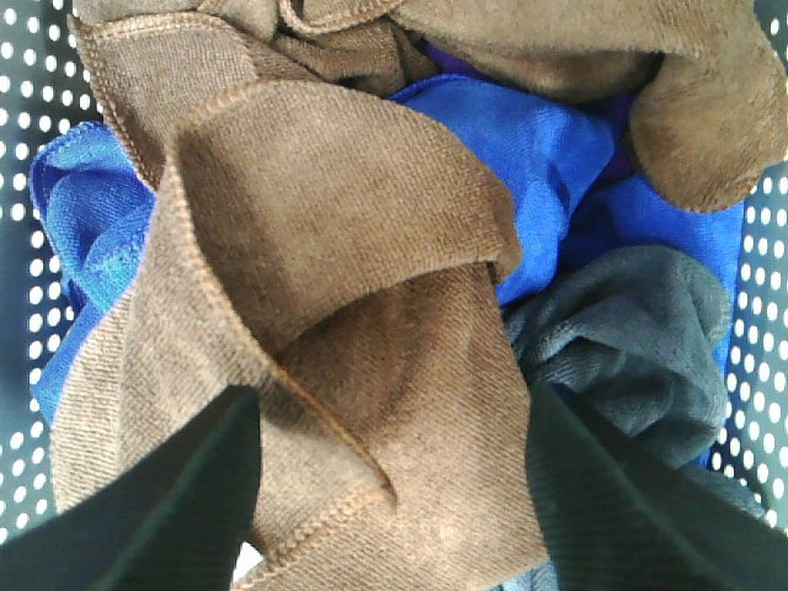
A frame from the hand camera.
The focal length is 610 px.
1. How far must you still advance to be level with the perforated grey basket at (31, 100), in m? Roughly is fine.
About 0.11 meters
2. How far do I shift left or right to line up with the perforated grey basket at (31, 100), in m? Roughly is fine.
Left by 0.12 meters
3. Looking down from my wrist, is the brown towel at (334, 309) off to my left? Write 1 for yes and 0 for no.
1
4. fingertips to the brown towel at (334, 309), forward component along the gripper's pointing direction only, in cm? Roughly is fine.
About 3 centimeters
